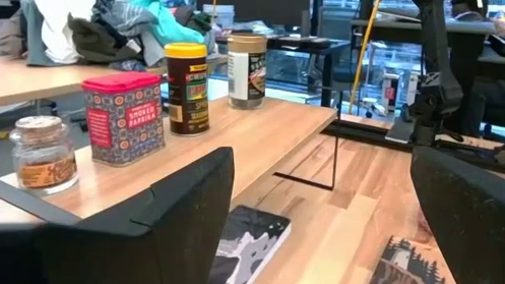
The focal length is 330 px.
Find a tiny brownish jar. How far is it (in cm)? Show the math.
Position in the image: (184, 53)
Endpoints: (185, 42), (188, 134)
Apparent size = sqrt((188 - 185)^2 + (134 - 42)^2) = 92 px
Real size: about 10.6 cm
Depth = focal length * real size / apparent size = 330 * 10.6 / 92 = 38.0 cm
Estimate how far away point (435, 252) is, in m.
0.422
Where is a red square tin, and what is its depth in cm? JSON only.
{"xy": [121, 94], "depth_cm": 29.2}
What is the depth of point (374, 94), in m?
3.343
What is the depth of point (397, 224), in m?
0.489
